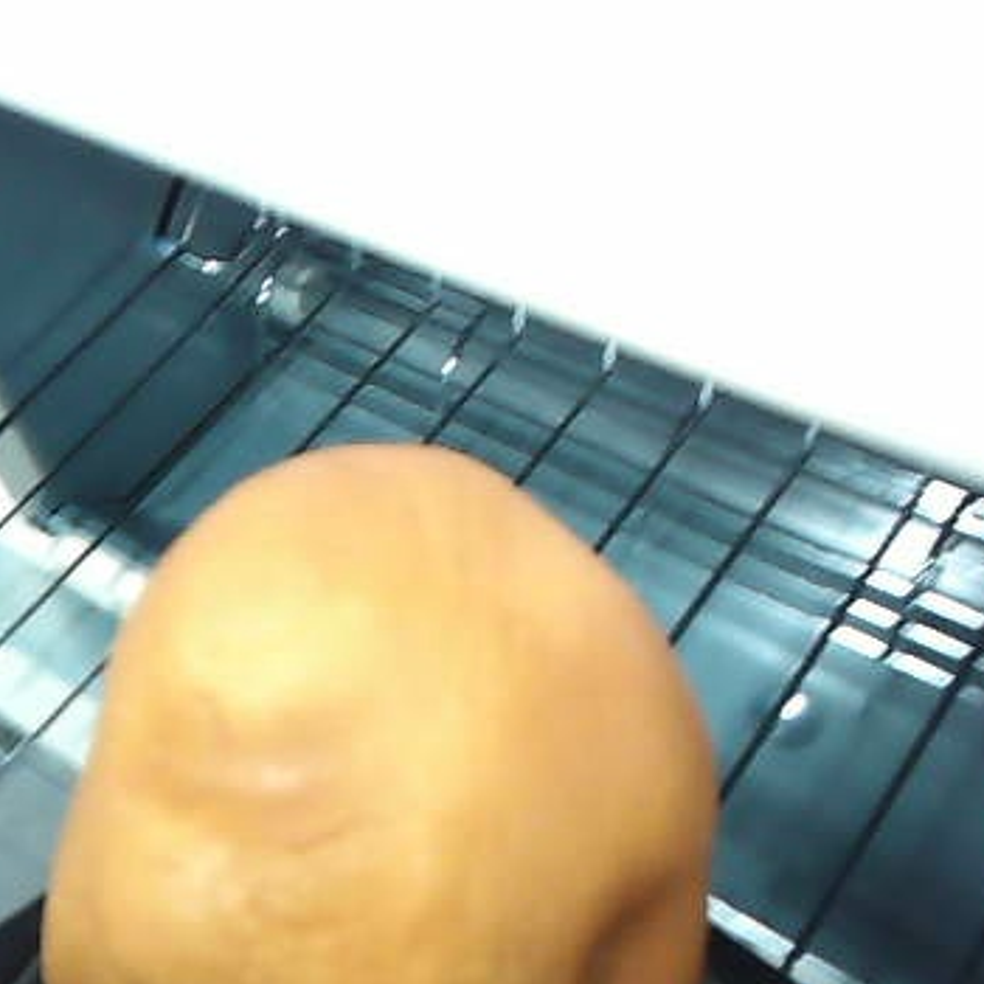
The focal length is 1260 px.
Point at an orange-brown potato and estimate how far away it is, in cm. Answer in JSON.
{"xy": [372, 915], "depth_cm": 8.1}
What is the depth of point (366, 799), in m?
0.081
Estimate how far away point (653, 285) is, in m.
0.112
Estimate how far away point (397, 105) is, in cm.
12.9
